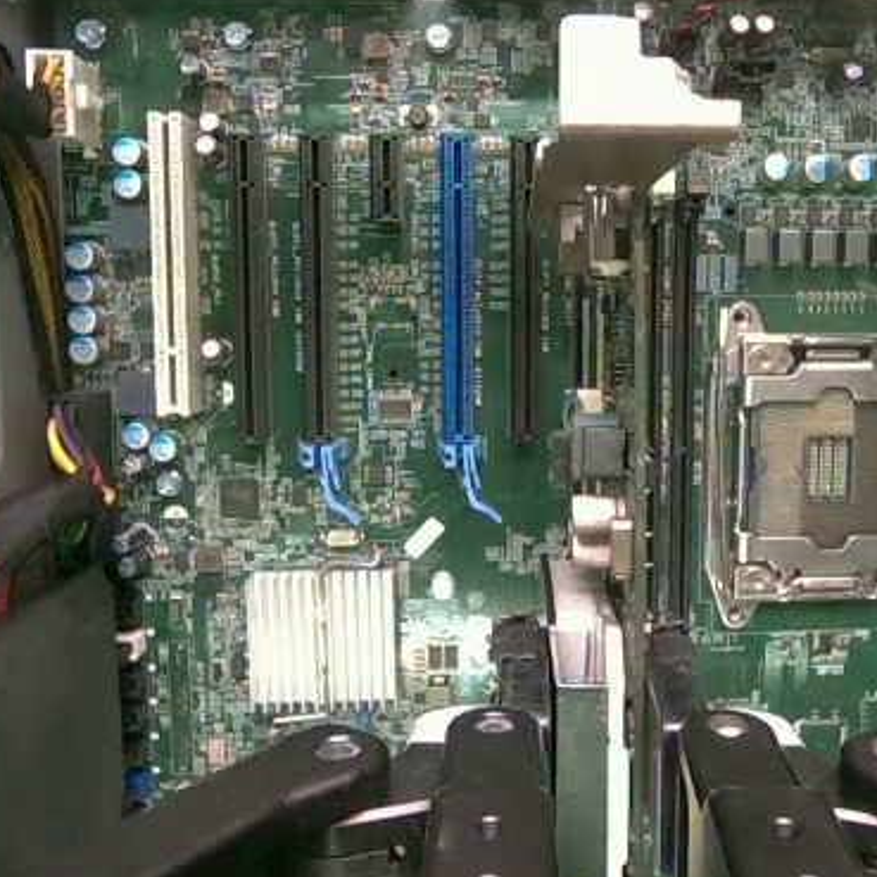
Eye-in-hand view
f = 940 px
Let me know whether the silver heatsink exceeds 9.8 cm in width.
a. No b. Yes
a
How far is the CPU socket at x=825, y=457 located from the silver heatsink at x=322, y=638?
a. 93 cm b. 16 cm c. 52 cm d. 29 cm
b
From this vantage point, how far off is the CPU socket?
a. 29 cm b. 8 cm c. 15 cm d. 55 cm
a
